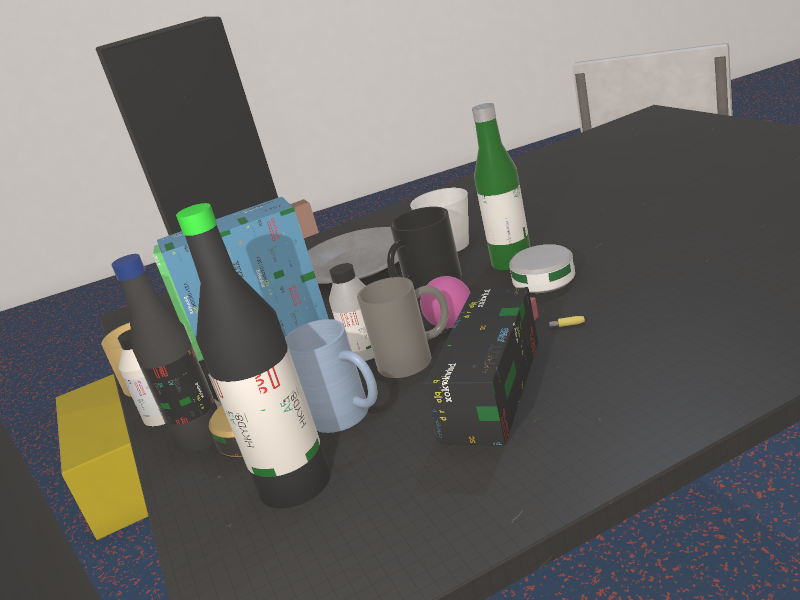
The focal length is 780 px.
Which one is less deep in the scene, the mug seen at <331, 375> or the spot at pixel <543, 116>?
Answer:
mug seen at <331, 375>
Which of these two is further from the camera: the bottle seen at <166, 359>, the spot at pixel <426, 305>?
Answer:
spot at pixel <426, 305>
Tell me the distance from the viewpoint to the spot at pixel <489, 173>. [centimeters] Leave out the unit.
Answer:
106.1
Pick the nearer of the can seen at <542, 268> and the spot at pixel <602, 443>.
Answer:
spot at pixel <602, 443>
Any idea how far the mug seen at <331, 375> is from the can seen at <542, 268> in centimeters? Leave out the unit.
Answer:
34.2
Is the spot at pixel <470, 339> further back in the scene than the spot at pixel <520, 162>? True or false?
Answer:
false
Let me know the depth of the spot at pixel <212, 413>. [centimeters] Leave out the unit.
Answer:
89.4
